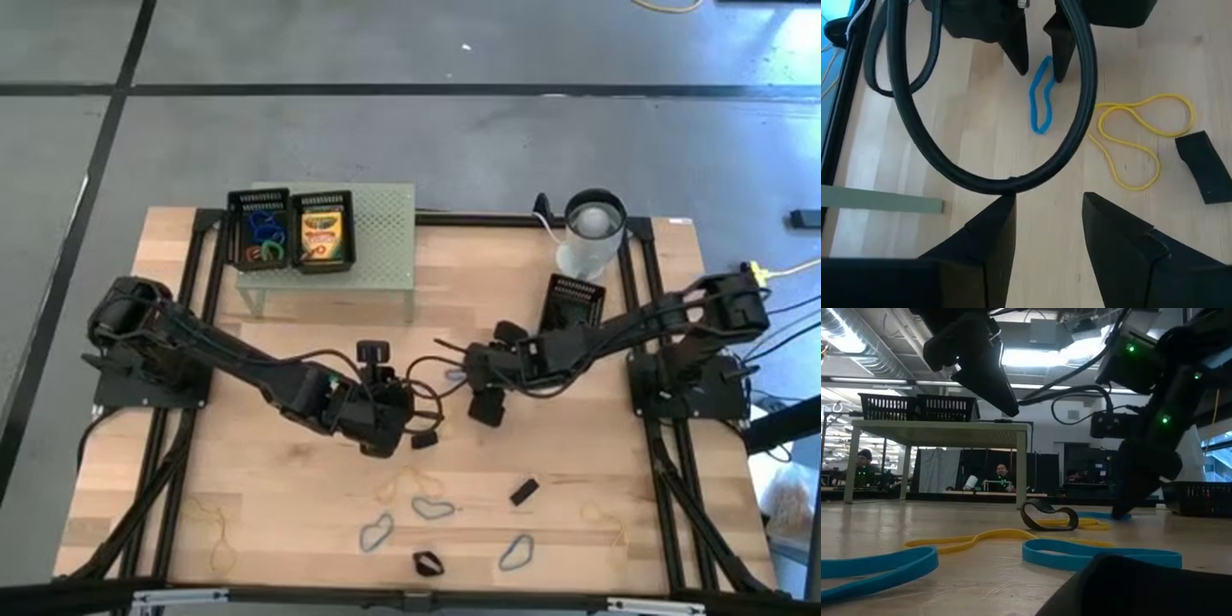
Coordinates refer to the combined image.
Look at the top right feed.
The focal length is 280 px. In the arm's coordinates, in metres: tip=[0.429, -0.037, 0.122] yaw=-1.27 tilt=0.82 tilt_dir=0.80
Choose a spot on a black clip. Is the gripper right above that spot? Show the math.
Black clip: pixel (1208, 167)
Going straight down, the gripper lands at: (1111, 231)
Offset right in the picture ≈ 0.070 m
Offset up in the picture ≈ 0.036 m
Picture right, in the arm's axes = (cos(yaw), sin(yaw)) = (cos(-1.27), sin(-1.27)) = (0.296, -0.955)
Picture up, in the arm's axes = (-sin(yaw), cos(yaw)) = (0.955, 0.296)
Move = offset right * picture right + offset up * picture up = 0.070 * (0.296, -0.955) + 0.036 * (0.955, 0.296) = (0.055, -0.056) m
Goal = tip + move = (0.429, -0.037) + (0.055, -0.056) = (0.484, -0.093) m
Length of the move = sqrt(0.055^2 + (-0.056)^2) = 0.078 m
Lined up (within 0.02 m)? 0.078 >= 0.02, so no
